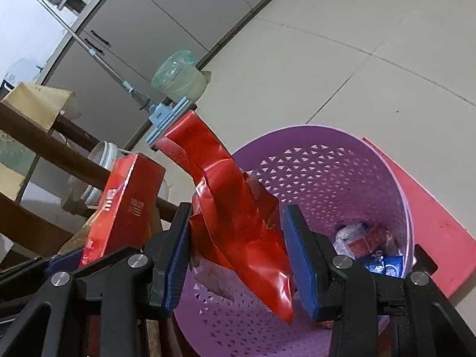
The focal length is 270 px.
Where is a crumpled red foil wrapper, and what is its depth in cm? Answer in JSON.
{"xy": [238, 223], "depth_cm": 11.6}
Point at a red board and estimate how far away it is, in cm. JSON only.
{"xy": [432, 228], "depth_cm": 29.5}
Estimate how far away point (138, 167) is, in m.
0.159
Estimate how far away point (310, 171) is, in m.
0.282
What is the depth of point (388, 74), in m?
0.690
